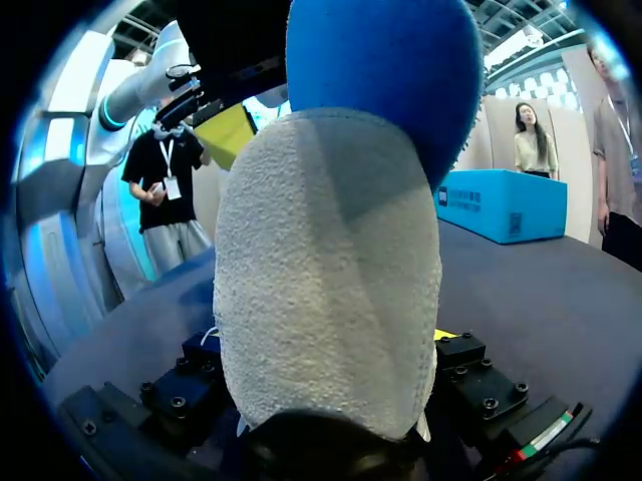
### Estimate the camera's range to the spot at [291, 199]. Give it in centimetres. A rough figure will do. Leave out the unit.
5

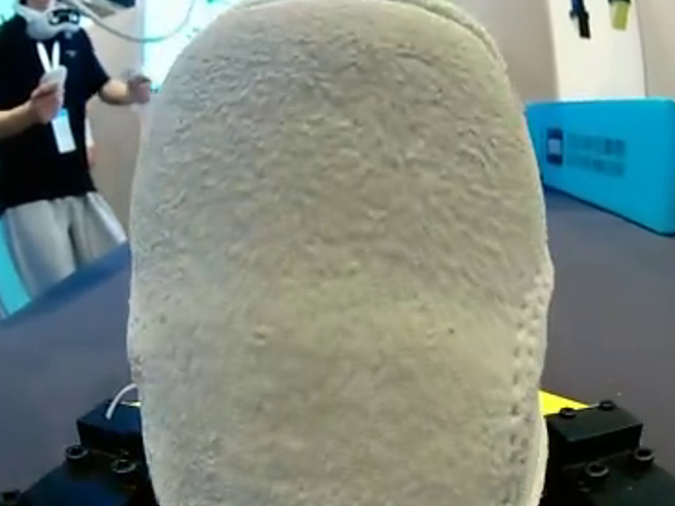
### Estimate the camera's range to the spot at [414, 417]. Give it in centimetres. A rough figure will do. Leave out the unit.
5

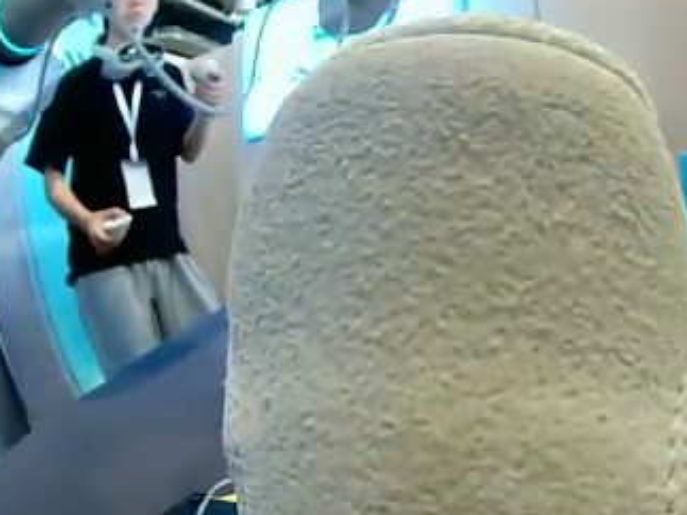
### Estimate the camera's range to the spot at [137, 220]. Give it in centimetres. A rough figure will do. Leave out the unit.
107

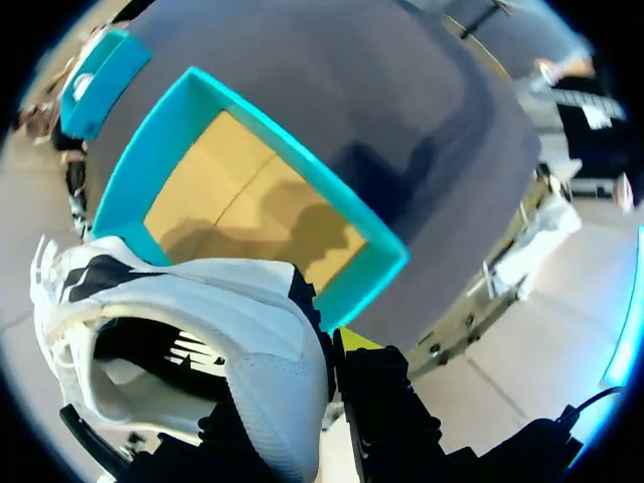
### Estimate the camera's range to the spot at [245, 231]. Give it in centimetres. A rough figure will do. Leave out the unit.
34

